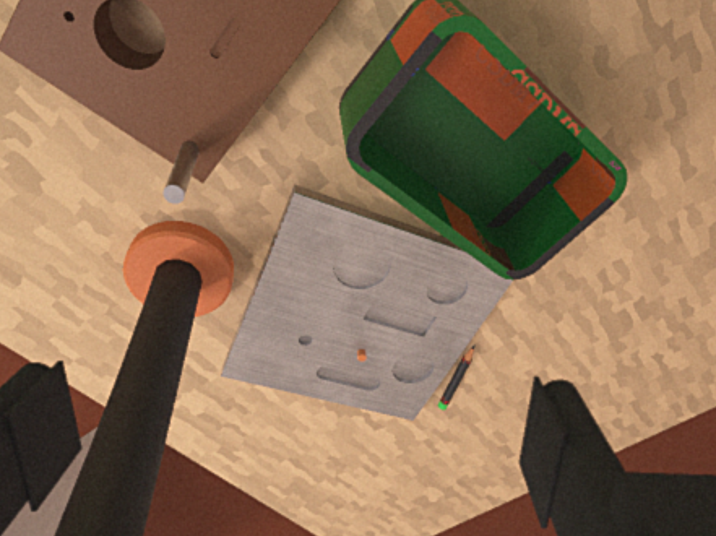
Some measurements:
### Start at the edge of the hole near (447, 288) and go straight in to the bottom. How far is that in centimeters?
Around 0.5 centimetres.

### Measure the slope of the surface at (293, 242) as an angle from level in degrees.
Around 0°.

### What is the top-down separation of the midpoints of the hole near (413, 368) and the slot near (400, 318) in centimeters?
Around 7.0 centimetres.

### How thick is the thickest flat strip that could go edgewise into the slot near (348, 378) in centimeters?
Around 2.0 centimetres.

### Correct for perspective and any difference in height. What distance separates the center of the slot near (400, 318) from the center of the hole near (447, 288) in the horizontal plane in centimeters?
Around 5.4 centimetres.

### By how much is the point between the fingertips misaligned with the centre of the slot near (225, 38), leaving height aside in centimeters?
Around 4.5 centimetres.

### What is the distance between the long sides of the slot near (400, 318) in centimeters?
Around 2.6 centimetres.

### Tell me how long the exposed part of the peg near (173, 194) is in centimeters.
Around 6.8 centimetres.

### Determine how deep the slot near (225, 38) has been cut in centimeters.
Around 0.3 centimetres.

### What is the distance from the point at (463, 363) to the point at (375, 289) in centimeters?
Around 14.1 centimetres.

